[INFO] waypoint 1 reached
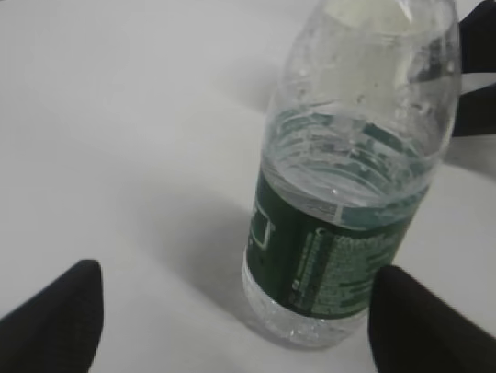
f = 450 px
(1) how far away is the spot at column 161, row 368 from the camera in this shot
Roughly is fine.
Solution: About 7 inches.
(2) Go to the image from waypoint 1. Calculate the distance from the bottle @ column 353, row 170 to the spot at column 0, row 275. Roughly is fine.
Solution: About 6 inches apart.
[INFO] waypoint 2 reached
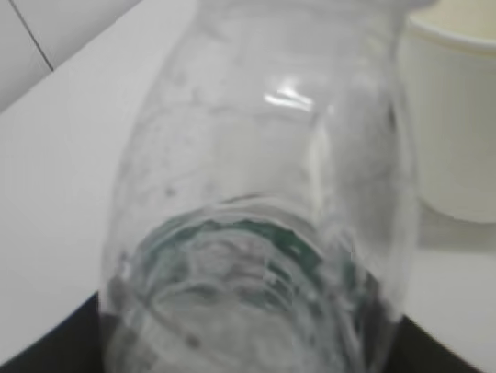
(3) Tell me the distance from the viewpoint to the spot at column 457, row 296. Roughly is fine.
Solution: Its depth is about 8 inches.
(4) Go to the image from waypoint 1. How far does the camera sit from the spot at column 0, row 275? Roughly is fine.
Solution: Roughly 7 inches.
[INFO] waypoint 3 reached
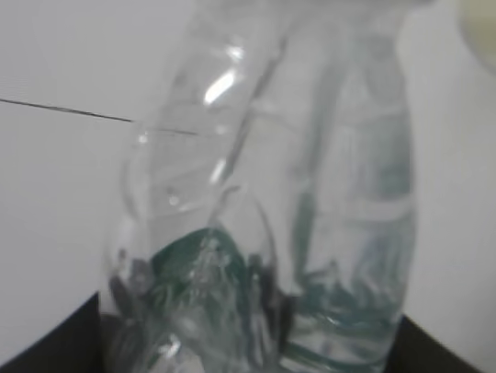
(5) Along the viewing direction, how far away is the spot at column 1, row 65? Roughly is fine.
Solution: The camera is 9 inches from the spot at column 1, row 65.
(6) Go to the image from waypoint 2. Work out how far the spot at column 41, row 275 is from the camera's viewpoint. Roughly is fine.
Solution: Approximately 10 inches.
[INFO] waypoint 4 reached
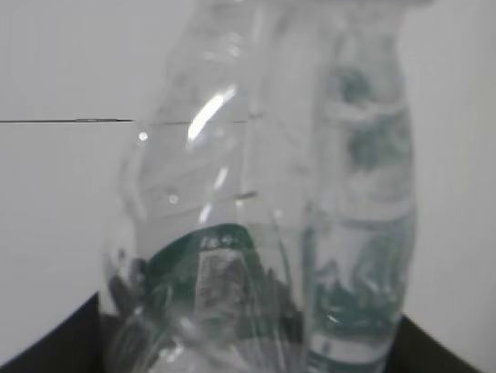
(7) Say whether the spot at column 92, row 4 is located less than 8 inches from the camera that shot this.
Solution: nope
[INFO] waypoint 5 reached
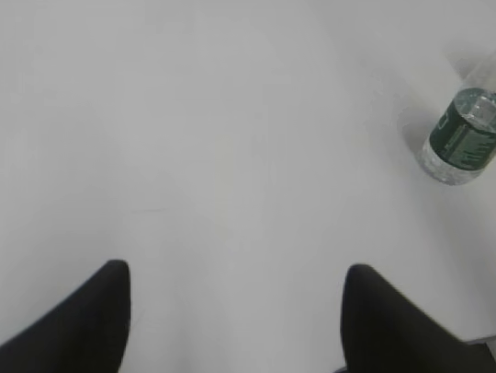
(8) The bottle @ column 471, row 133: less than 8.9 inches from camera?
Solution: nope
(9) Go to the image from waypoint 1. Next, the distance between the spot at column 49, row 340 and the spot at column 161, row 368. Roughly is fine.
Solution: Best guess: 4 inches.
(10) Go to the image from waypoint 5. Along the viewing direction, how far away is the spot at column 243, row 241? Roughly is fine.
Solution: I'd say 15 inches.
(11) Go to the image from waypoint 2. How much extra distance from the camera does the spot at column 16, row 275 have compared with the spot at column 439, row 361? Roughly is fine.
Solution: 7 inches.
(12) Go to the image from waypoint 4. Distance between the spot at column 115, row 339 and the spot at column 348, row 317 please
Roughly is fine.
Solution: Somewhere around 2 inches.
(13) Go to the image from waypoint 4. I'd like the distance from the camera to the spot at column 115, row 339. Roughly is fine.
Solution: Approximately 3 inches.
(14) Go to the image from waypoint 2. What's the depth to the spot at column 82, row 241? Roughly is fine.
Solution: Roughly 10 inches from the viewpoint.
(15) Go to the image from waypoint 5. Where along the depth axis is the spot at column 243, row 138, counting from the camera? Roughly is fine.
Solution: Maybe 18 inches.
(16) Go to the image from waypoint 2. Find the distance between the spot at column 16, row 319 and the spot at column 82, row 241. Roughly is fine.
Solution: About 2 inches, straight-line.
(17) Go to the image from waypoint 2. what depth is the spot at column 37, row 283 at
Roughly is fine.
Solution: Somewhere near 10 inches.
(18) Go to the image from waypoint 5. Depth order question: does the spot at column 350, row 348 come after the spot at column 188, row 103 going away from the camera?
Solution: nope
